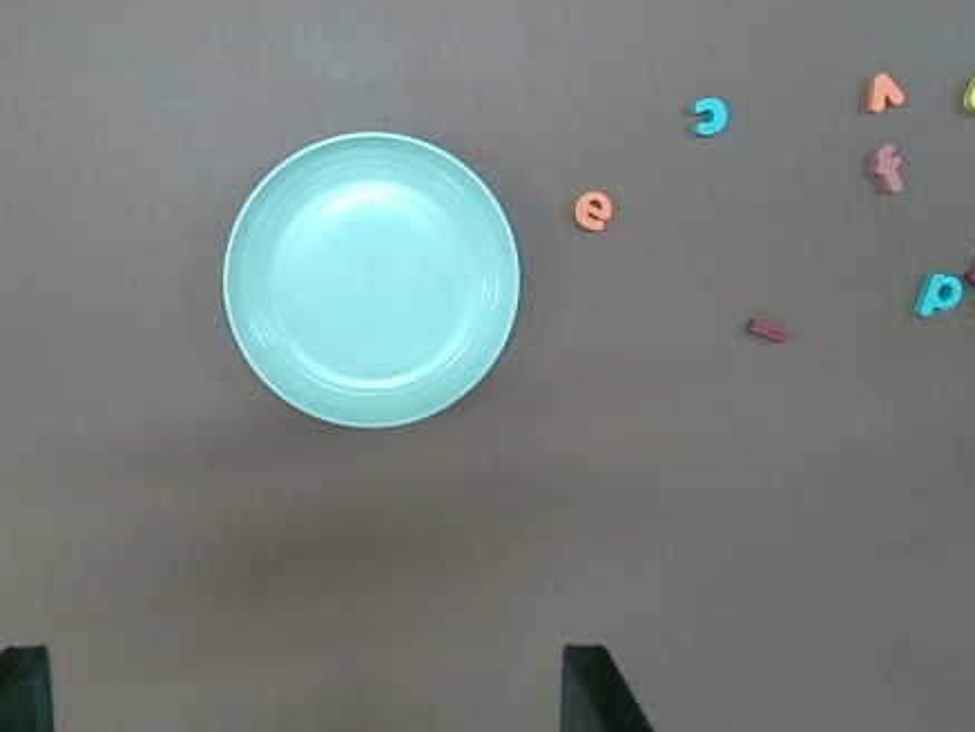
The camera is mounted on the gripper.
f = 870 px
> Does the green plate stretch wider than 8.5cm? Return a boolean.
true
